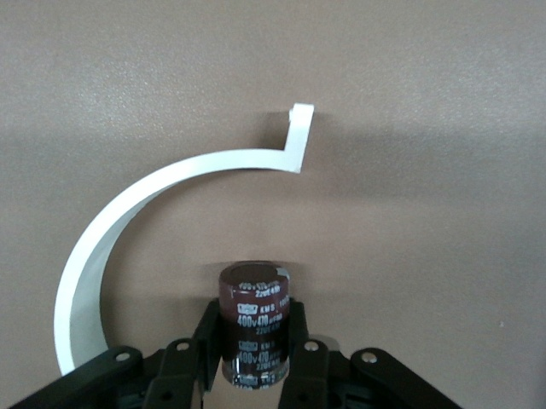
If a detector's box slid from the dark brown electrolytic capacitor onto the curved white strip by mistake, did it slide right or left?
left

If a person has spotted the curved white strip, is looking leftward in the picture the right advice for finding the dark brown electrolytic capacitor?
no

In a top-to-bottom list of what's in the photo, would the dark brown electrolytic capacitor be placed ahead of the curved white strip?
no

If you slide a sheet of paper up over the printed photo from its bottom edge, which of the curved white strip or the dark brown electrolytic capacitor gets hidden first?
the dark brown electrolytic capacitor

